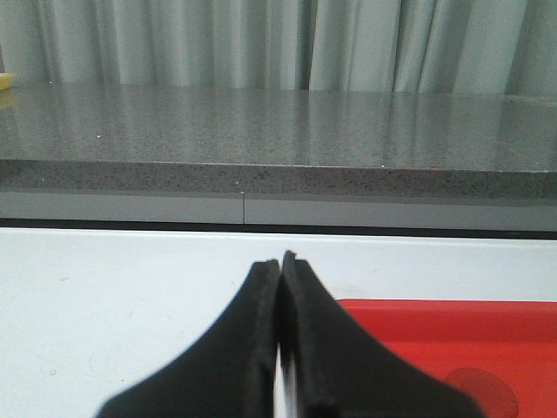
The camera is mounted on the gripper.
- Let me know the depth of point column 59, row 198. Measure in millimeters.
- 559 mm
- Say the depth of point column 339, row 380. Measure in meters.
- 0.065 m
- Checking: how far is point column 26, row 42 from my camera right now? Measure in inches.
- 42.4 in
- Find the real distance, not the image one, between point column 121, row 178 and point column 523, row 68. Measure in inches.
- 44.1 in
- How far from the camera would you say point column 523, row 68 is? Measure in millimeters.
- 1176 mm
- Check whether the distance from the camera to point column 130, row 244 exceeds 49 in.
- nope
